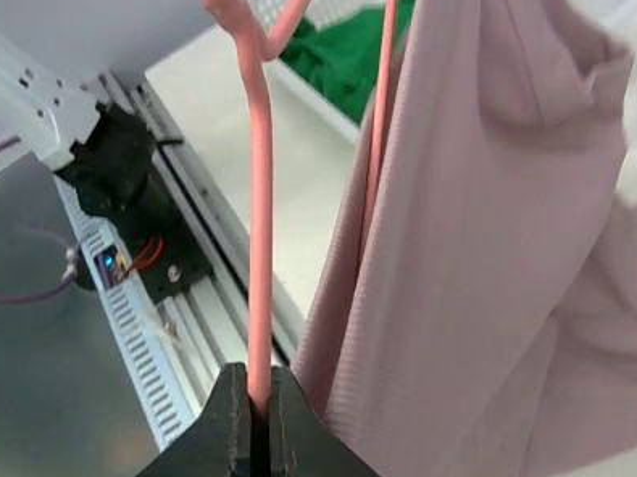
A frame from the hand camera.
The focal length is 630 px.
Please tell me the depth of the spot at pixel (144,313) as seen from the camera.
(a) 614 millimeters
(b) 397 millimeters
(a)
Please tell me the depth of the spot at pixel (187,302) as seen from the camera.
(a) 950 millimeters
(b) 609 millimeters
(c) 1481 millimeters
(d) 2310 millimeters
(b)
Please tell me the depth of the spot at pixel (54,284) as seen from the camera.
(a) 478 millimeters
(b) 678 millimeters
(b)
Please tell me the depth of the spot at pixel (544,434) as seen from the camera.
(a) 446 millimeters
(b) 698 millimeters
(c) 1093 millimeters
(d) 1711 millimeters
(a)
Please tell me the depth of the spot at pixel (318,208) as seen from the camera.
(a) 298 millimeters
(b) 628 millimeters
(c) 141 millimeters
(b)
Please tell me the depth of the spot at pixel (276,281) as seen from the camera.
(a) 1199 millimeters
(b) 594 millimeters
(b)
